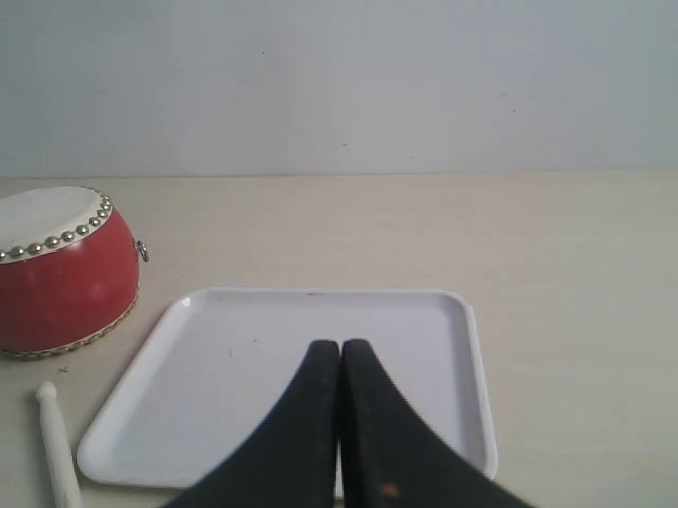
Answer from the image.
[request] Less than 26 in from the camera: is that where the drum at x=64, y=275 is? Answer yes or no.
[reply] Yes
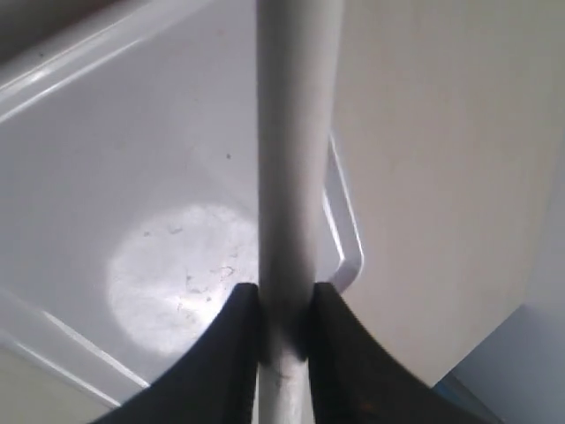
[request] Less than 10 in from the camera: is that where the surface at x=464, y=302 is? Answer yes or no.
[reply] No
